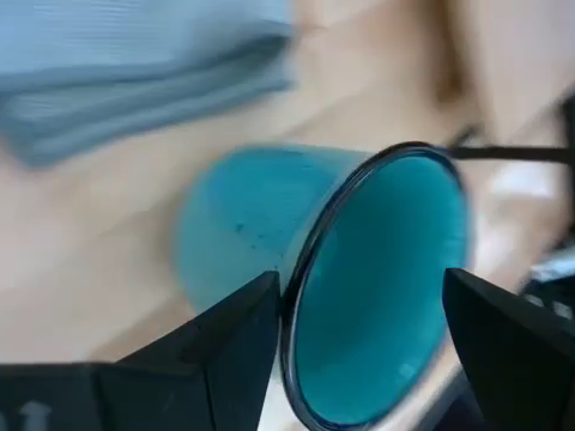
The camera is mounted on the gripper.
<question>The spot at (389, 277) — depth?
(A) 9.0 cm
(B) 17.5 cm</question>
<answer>(B)</answer>
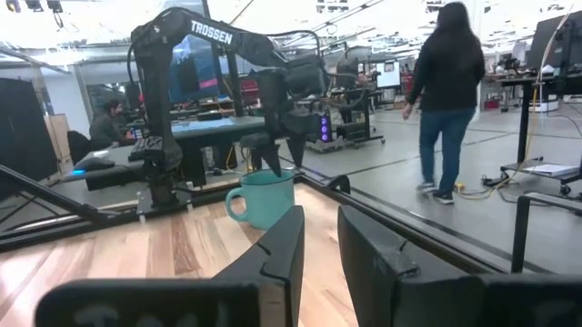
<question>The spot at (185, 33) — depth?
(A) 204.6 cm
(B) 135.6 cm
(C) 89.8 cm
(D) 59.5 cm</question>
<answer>(D)</answer>
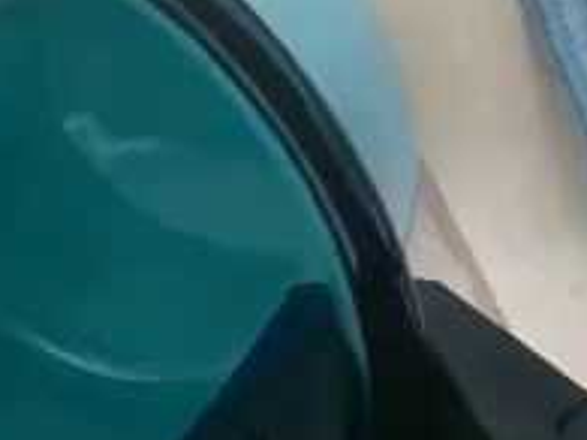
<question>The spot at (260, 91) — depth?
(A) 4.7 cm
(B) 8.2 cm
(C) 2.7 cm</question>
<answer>(B)</answer>
